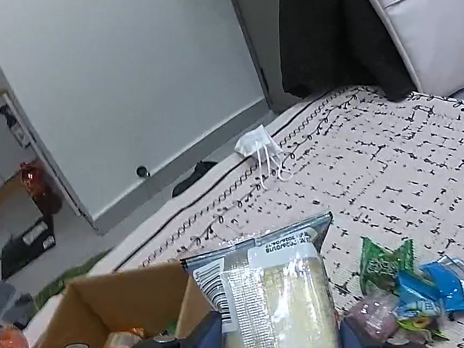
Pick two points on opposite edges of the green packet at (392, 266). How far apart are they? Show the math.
Physical size: about 5.0 cm
Opposite edges: (359, 266), (414, 266)
Apparent size = 414 - 359 = 55 px
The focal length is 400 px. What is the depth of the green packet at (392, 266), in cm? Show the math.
Distance = focal length * physical size / apparent size = 400 * 5.0 / 55 = 36.4 cm
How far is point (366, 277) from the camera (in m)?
0.357
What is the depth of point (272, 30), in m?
1.471
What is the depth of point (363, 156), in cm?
51.5
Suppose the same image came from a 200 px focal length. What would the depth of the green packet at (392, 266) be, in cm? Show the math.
Distance = focal length * physical size / apparent size = 200 * 5.0 / 55 = 18.2 cm
